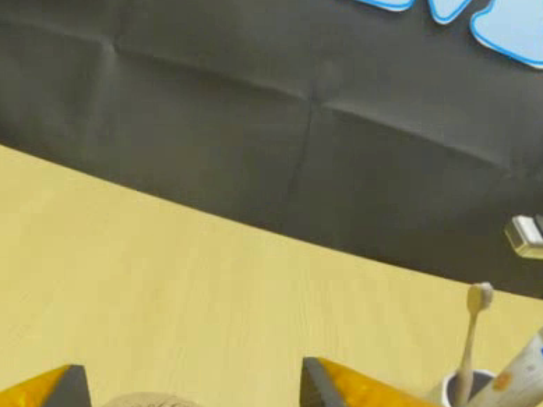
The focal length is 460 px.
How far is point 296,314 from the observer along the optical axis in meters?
0.49

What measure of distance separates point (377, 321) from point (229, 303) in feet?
0.62

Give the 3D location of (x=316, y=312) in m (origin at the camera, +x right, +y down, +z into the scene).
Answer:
(0.055, 0.145, 0.509)

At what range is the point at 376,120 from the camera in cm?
70.9

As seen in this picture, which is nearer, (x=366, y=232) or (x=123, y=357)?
(x=123, y=357)

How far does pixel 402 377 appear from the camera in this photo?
0.44 meters

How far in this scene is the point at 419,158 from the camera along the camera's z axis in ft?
2.39

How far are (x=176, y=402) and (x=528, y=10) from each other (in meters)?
0.80

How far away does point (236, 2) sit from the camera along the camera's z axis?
0.64m

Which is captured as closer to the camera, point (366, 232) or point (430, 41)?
point (430, 41)

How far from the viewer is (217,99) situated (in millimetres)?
690

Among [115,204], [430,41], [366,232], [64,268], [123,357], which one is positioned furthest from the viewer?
[366,232]

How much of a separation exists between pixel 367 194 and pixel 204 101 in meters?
0.32

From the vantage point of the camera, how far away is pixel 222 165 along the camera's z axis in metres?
0.73

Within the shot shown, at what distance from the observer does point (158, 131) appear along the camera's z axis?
2.306 feet

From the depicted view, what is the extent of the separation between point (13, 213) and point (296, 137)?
44.7cm

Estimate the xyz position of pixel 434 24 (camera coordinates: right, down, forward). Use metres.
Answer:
(0.283, -0.326, 0.655)

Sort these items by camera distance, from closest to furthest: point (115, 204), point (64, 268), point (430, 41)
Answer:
point (64, 268) < point (115, 204) < point (430, 41)

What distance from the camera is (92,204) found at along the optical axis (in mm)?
563

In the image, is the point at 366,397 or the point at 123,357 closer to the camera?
the point at 366,397

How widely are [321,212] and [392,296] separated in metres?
0.22

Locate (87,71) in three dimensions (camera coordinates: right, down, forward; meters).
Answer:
(-0.300, -0.247, 0.663)

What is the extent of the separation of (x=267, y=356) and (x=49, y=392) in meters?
0.32
